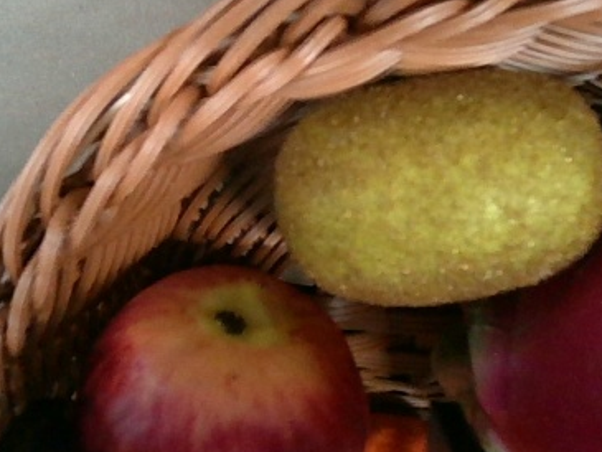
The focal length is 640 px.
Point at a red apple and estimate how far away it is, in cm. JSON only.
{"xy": [216, 433], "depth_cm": 11.9}
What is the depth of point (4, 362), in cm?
12.5
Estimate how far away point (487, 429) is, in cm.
15.1
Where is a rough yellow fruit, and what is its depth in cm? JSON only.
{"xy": [439, 182], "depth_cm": 11.2}
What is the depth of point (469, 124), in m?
0.114
